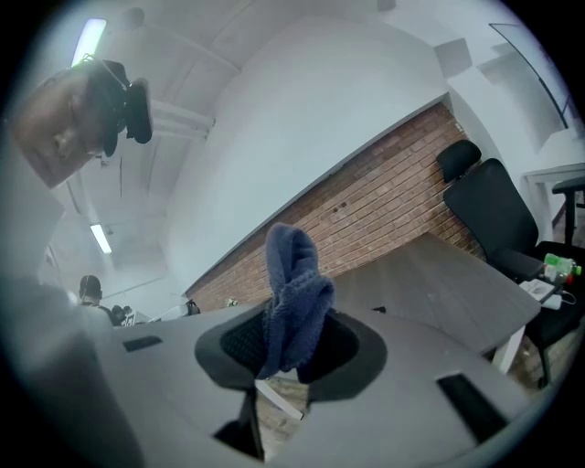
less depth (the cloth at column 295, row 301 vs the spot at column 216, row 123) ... The cloth at column 295, row 301.
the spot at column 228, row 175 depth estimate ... 1226 millimeters.
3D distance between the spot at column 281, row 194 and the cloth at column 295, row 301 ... 962 millimeters.
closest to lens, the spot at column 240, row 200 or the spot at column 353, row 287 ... The spot at column 353, row 287.
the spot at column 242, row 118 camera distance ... 1042 millimeters.
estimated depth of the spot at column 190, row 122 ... 1085 millimeters.
